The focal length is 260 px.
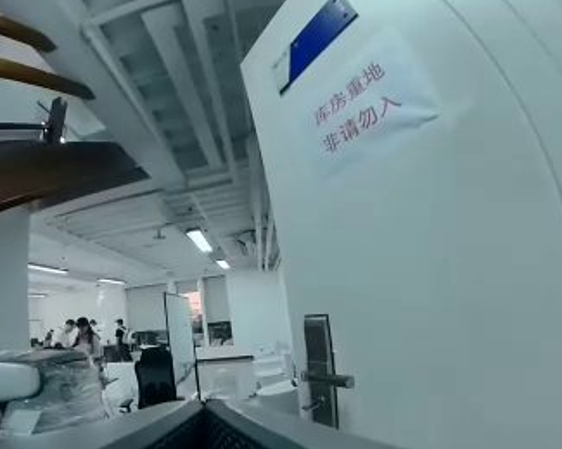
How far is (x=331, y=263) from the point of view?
1.893ft

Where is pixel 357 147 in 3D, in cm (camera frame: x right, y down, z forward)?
(15.4, -15.5, 54.6)

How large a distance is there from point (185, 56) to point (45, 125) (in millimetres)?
2482

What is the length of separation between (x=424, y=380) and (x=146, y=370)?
280.4 cm

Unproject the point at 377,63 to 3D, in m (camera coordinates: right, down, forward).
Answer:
(0.201, -0.320, 0.507)

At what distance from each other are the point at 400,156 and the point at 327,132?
186 millimetres

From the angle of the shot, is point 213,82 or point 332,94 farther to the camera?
point 213,82

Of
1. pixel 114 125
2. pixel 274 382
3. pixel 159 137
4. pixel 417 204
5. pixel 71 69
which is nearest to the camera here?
pixel 417 204

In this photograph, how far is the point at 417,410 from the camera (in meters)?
0.382

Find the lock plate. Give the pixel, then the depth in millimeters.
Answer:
(320, 356), 549 millimeters

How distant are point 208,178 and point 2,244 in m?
1.961

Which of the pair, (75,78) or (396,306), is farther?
(75,78)

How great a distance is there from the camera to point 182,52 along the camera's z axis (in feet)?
3.576

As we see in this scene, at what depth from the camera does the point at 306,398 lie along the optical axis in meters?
0.556

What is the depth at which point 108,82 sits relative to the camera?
1090 millimetres

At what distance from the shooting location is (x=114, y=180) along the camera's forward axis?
198.9cm

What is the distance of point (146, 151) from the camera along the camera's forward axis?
168.0cm

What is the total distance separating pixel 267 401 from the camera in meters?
2.496
